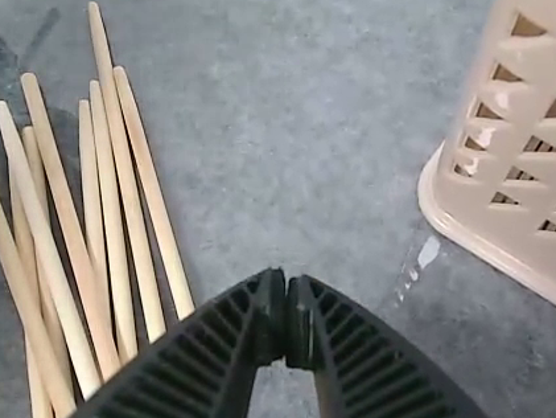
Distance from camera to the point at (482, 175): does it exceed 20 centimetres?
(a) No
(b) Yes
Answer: (a)
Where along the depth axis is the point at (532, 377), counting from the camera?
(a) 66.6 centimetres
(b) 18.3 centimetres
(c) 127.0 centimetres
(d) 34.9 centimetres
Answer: (b)
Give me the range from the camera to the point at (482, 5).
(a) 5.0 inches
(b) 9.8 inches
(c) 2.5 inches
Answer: (b)
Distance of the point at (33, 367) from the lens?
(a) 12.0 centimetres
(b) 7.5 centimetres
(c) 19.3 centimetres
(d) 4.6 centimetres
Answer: (c)
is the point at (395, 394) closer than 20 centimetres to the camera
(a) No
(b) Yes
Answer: (b)
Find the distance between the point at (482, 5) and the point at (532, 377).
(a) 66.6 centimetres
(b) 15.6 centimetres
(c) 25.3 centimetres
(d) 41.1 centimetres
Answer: (b)
